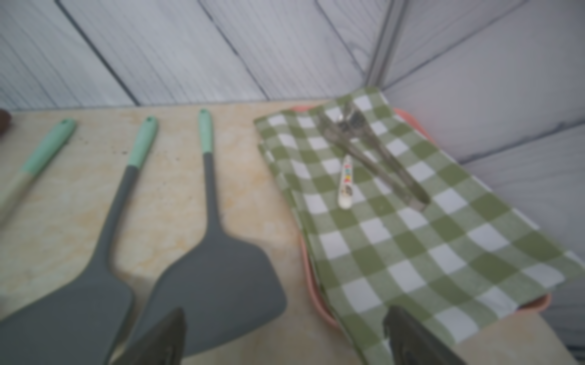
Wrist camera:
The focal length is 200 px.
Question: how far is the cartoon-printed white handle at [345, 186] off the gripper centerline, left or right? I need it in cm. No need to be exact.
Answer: 6 centimetres to the right

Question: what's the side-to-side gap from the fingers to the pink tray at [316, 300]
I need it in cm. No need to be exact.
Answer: 2 centimetres to the right

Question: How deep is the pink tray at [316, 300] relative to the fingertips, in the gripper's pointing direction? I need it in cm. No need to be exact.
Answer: 5 centimetres

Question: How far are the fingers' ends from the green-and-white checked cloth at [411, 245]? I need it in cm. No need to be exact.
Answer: 15 centimetres

